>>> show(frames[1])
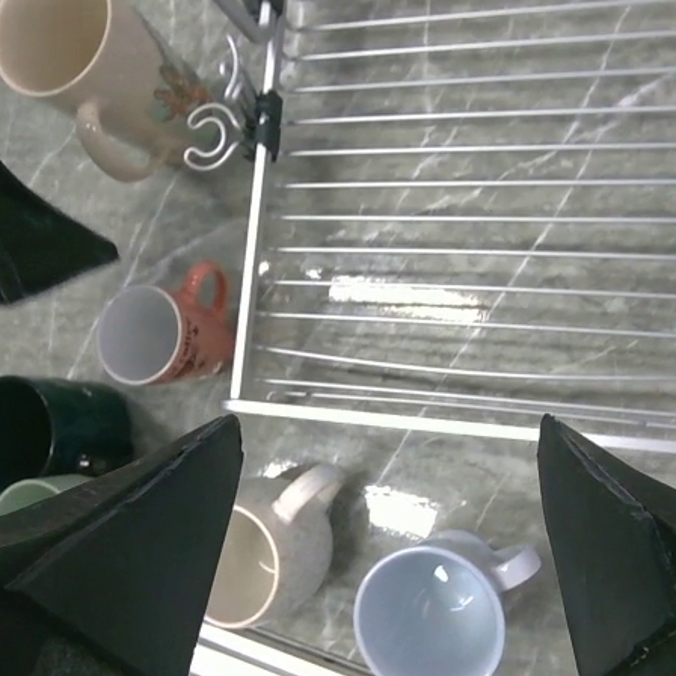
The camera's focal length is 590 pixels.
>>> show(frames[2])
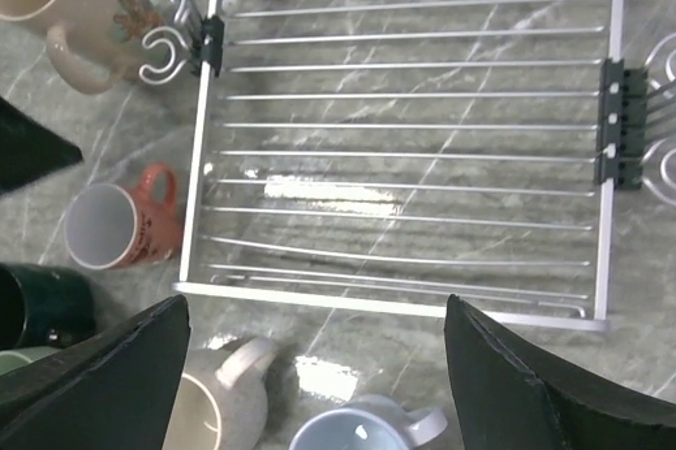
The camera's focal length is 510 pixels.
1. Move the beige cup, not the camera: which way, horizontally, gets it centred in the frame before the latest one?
right
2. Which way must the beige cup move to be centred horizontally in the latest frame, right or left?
right
